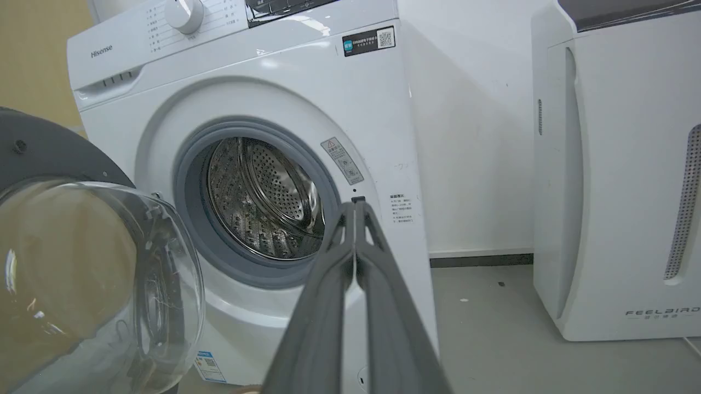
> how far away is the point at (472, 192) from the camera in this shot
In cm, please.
88.0 centimeters
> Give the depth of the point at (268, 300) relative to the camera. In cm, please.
56.2 centimeters
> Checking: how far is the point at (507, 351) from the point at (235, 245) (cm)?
71.0 centimeters
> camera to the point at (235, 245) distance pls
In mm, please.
619 millimeters
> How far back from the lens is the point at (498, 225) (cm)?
89.7 centimeters
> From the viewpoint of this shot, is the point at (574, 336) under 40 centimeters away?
no
